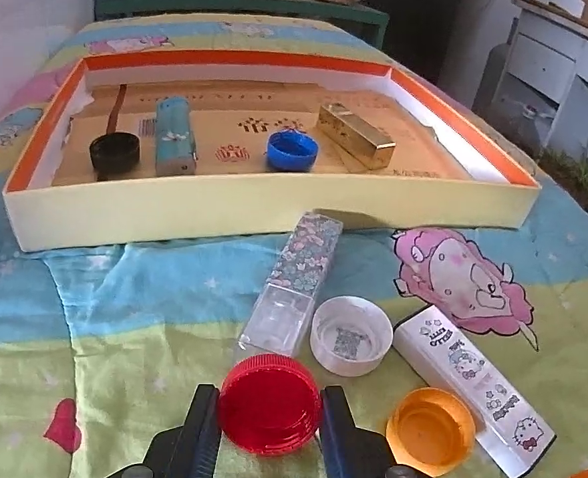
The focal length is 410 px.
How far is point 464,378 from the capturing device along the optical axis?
0.451 ft

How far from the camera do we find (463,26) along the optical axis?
2101 millimetres

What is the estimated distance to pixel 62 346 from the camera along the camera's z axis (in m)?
0.131

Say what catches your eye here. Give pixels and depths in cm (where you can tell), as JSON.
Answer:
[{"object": "counter", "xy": [1, 341], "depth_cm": 12.6}, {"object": "clear case", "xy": [291, 287]}, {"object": "shallow tray", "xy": [268, 220], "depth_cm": 19.2}, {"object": "black cap", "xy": [114, 155], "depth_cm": 21.5}, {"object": "gold box", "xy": [356, 137], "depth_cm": 26.7}, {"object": "white case", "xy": [478, 391], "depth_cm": 13.4}]

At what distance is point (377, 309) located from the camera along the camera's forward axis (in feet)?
0.512

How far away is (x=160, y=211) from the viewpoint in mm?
172

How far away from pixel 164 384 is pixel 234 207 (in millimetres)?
84

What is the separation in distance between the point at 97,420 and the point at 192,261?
7.9 centimetres

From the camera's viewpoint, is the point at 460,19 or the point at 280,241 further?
the point at 460,19

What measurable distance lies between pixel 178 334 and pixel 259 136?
0.165m

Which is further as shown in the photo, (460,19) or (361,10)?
(460,19)

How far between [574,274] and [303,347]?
0.198 m

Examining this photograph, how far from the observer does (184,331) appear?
14.6 cm

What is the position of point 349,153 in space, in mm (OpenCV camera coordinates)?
(38, -59, 276)

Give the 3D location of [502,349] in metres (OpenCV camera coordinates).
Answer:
(0.095, 0.047, 0.165)

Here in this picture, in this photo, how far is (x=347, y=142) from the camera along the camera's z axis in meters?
0.275

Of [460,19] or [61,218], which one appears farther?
[460,19]

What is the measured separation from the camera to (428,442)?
0.124 m
